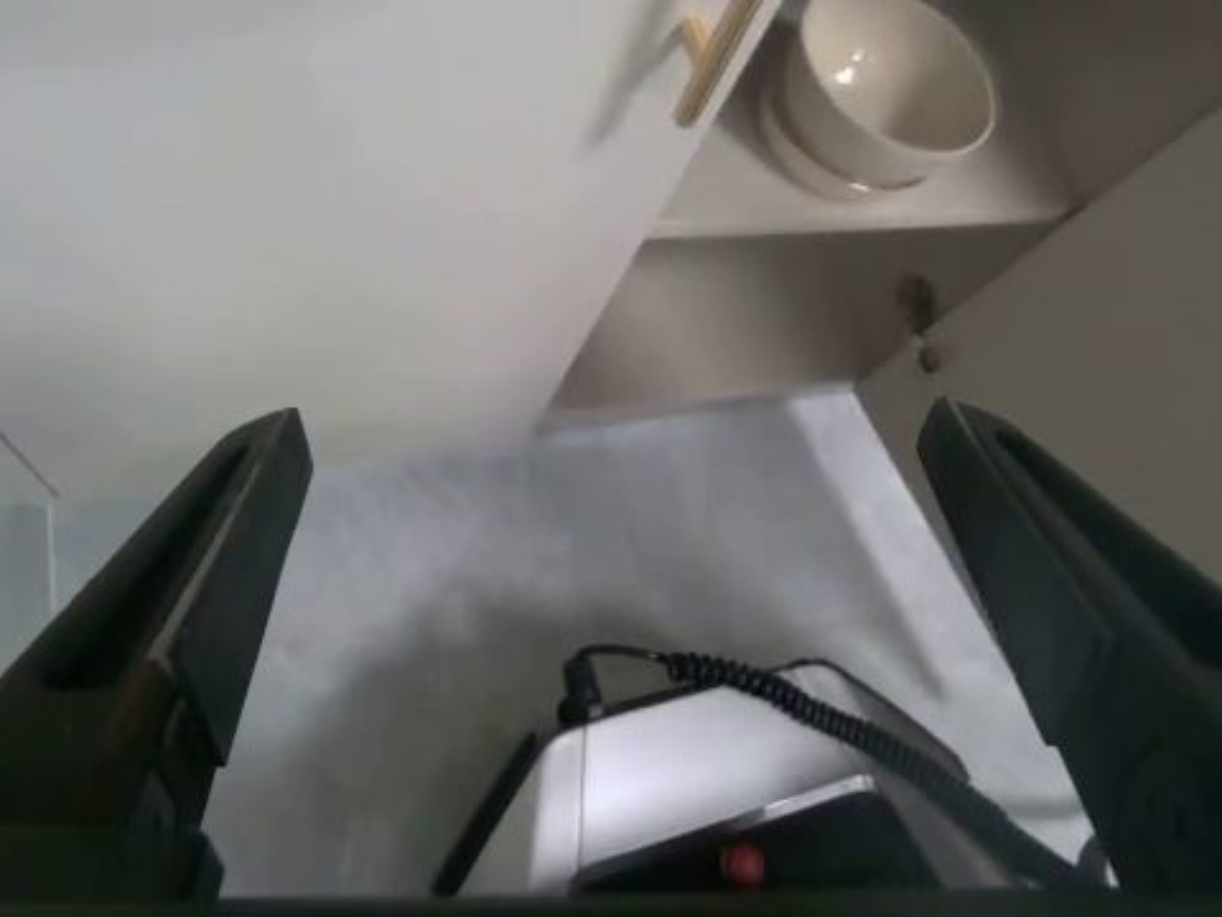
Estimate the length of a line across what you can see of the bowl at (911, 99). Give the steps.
Actual span ≈ 16.1 cm
Endpoints: (765, 99), (994, 99)
Span in pixels = 994 - 765 = 229 px
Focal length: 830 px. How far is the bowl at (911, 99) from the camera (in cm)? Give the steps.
Depth = focal length × actual span / span in pixels = 830 × 16.1 / 229 = 58.4 cm
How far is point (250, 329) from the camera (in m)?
0.488
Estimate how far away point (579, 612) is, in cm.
85.7
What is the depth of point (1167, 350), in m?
0.609
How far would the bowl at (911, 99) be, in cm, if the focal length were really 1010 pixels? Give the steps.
Depth = focal length × actual span / span in pixels = 1010 × 16.1 / 229 = 71.0 cm
